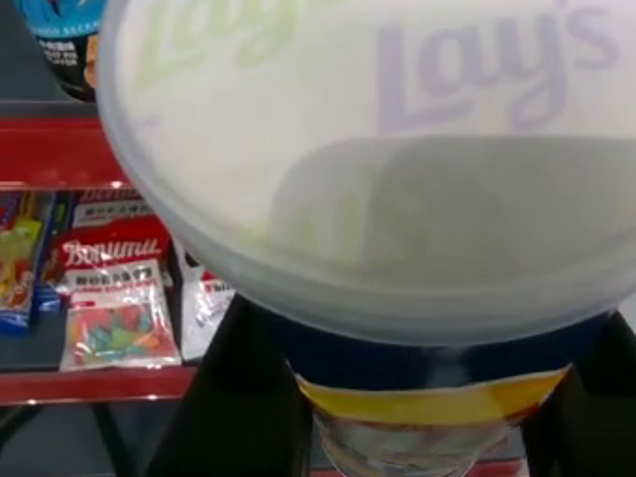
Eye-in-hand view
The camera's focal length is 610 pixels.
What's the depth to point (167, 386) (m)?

Relative to the camera, point (167, 386) sits at a depth of 0.712m.

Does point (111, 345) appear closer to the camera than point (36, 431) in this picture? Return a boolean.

true

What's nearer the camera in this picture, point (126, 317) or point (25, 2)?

Between point (126, 317) and point (25, 2), the lens is nearest to point (25, 2).

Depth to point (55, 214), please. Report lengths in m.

Measured from the camera, point (55, 214) is 0.762m away.

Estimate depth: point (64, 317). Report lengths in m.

Measured from the camera, point (64, 317) is 0.717m away.

